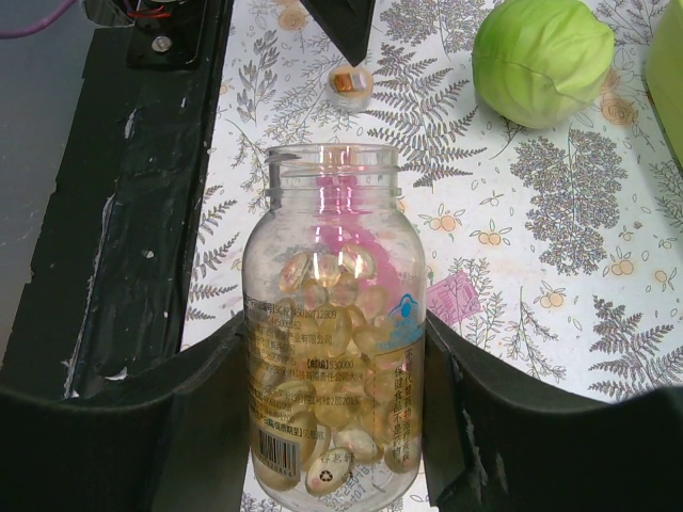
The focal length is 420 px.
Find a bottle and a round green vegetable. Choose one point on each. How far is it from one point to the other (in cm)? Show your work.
Bottle: pixel (333, 267), depth ≈ 9.7 cm
Round green vegetable: pixel (541, 53), depth ≈ 27.2 cm
Difference in the image plane ≈ 19.1 cm
Depth difference = 27.2 - 9.7 = 17.5 cm
Total distance = √(difference in the image plane² + depth difference²) = √(19.1² + 17.5²) = 25.9 cm
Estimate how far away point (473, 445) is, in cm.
7.7
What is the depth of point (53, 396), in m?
0.292
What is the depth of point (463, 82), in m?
0.370
